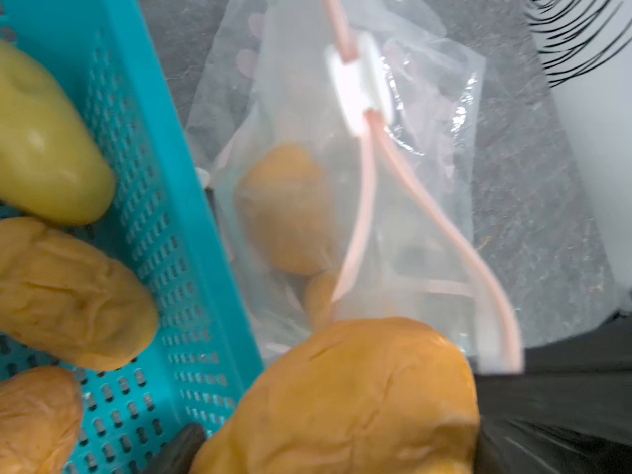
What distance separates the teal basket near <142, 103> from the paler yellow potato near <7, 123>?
6.6 centimeters.

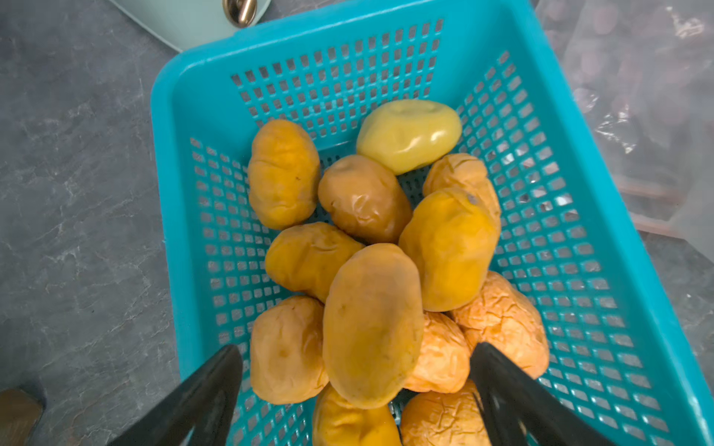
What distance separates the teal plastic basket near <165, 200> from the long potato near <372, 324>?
14.4 centimeters.

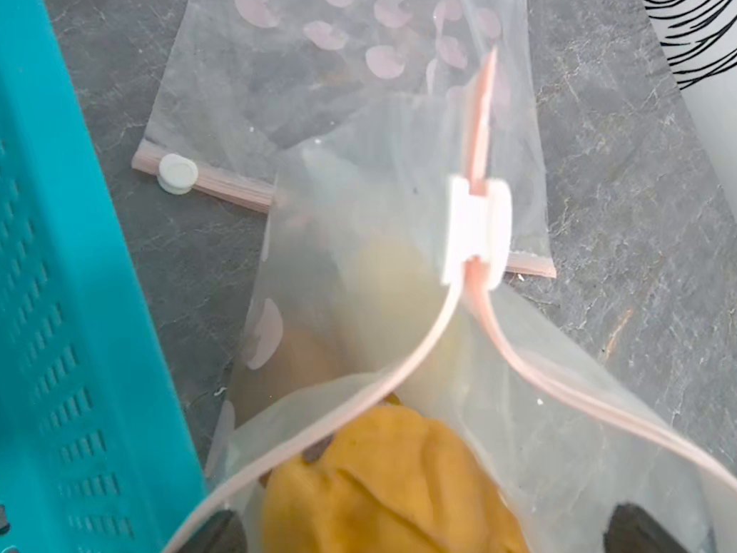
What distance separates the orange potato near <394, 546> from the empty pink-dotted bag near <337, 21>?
28.1 centimeters.

